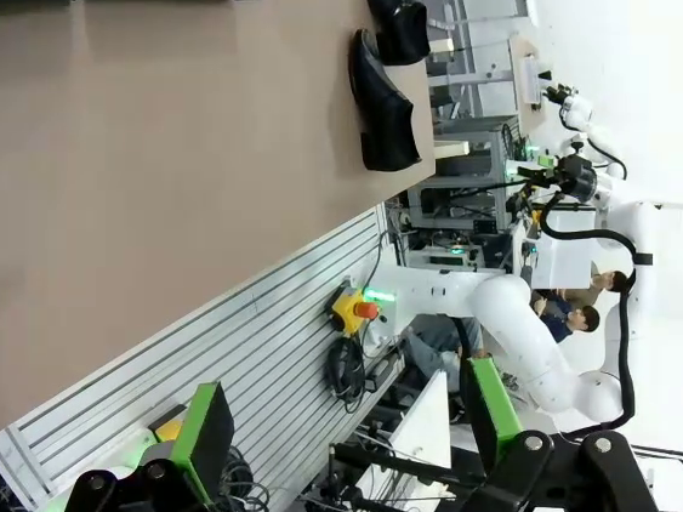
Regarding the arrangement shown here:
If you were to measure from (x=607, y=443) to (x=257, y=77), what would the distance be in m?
0.598

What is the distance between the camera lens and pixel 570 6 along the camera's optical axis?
3.215 m

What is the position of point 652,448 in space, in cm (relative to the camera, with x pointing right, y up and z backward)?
(239.3, -148.0, -256.5)

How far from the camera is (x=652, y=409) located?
2.924m

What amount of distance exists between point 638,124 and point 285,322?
13.213 ft

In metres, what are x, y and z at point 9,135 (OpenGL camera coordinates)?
(-0.301, 0.109, -0.308)

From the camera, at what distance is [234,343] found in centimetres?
76.5

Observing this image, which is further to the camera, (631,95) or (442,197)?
(631,95)

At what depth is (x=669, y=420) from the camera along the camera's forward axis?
275.3 centimetres

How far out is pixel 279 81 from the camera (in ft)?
2.018

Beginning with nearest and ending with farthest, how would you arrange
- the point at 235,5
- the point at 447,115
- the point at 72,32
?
the point at 72,32
the point at 235,5
the point at 447,115

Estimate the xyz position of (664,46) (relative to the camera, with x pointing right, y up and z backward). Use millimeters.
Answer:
(2939, 1902, -2910)

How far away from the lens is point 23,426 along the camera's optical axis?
0.435 metres

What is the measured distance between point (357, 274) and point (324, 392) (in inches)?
11.75

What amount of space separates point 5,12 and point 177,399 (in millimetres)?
599

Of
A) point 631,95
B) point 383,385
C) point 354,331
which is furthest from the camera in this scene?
point 631,95

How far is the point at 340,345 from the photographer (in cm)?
101.7

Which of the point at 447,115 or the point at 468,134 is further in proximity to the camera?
the point at 447,115

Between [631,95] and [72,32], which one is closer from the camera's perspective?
[72,32]

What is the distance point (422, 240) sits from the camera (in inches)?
119.06

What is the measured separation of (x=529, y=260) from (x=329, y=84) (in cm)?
228.3

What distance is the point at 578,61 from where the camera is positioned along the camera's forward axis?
340.2cm

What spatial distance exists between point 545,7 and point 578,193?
3.526 meters
